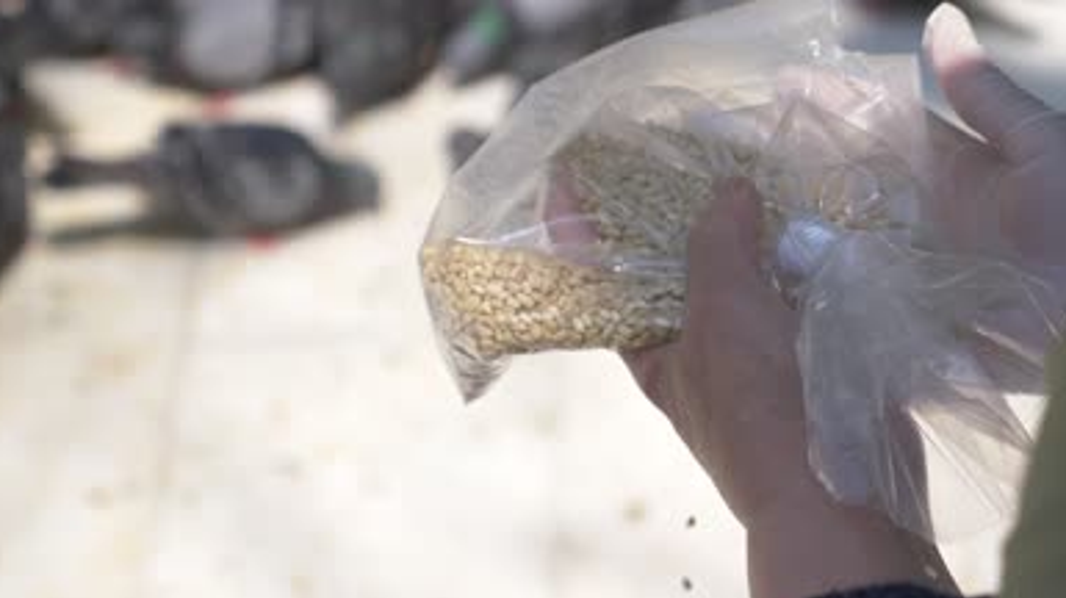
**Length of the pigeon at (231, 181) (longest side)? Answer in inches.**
Roughly 11.8 in.

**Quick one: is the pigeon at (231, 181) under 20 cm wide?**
Yes.

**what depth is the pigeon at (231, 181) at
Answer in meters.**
Roughly 2.215 m.

